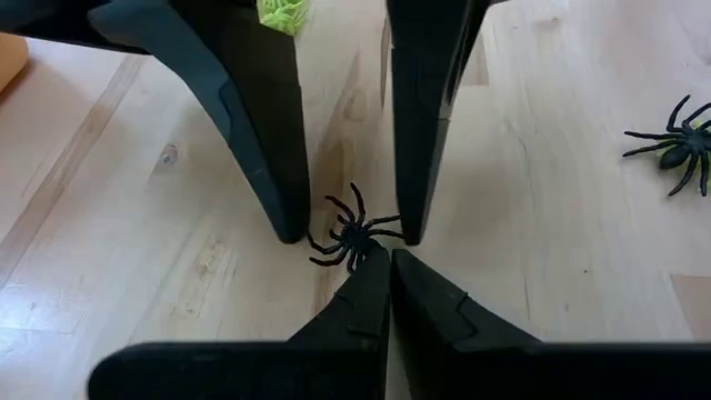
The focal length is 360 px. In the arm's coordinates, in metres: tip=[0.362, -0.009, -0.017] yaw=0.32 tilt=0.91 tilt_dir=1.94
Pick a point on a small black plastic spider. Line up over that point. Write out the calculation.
Small black plastic spider: at (353, 239)
Going straight down, the gripper lands at: (391, 266)
Offset right in the image ≈ -0.013 m
Offset up in the image ≈ 0.009 m
Image right, in the arm's axes = (cos(yaw), sin(yaw)) = (cos(0.32), sin(0.32)) = (0.949, 0.315)
Image up, in the arm's axes = (-sin(yaw), cos(yaw)) = (-0.315, 0.949)
Move = offset right × image right + offset up × image up = -0.013 × (0.949, 0.315) + 0.009 × (-0.315, 0.949) = (-0.015, 0.004) m
Goal = tip + move = (0.362, -0.009) + (-0.015, 0.004) = (0.347, -0.005) m
Distance to move = √((-0.015)² + 0.004²) = 0.016 m
Lined up already (within 0.02 m)? 0.016 < 0.02, so yes
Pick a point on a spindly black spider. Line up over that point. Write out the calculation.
Spindly black spider: at (690, 139)
Going straight down, the gripper lands at: (391, 266)
Offset right in the image ≈ 0.100 m
Offset up in the image ≈ 0.039 m
Image right, in the arm's axes = (cos(yaw), sin(yaw)) = (cos(0.32), sin(0.32)) = (0.949, 0.315)
Image up, in the arm's axes = (-sin(yaw), cos(yaw)) = (-0.315, 0.949)
Move = offset right × image right + offset up × image up = 0.100 × (0.949, 0.315) + 0.039 × (-0.315, 0.949) = (0.083, 0.069) m
Goal = tip + move = (0.362, -0.009) + (0.083, 0.069) = (0.445, 0.060) m
Distance to move = √(0.083² + 0.069²) = 0.108 m
Lined up already (within 0.02 m)? 0.108 ≥ 0.02, so no
